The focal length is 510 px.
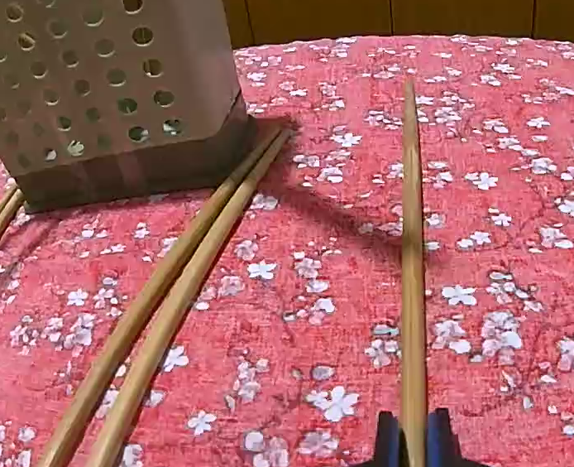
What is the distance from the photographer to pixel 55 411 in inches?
6.01

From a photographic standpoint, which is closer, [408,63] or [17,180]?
[17,180]

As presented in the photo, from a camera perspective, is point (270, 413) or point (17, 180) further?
point (17, 180)

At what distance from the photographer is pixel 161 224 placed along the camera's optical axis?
212 mm

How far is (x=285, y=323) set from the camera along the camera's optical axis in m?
0.157

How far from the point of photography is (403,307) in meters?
0.150

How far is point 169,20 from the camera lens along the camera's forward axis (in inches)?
6.93

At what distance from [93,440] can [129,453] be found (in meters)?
0.015

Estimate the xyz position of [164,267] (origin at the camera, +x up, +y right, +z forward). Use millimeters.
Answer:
(-12, -46, 187)

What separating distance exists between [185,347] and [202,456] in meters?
0.040

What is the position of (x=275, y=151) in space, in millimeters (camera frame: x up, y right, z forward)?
(37, -6, 231)

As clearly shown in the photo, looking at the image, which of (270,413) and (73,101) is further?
(73,101)

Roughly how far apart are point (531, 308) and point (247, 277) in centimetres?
9.5

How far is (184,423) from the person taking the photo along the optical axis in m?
0.139

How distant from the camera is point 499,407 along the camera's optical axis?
0.119 m

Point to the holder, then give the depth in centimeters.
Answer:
[83, 55], 18.9 centimeters

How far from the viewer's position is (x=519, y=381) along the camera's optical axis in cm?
12.3

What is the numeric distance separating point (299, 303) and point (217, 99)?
9.9 centimetres
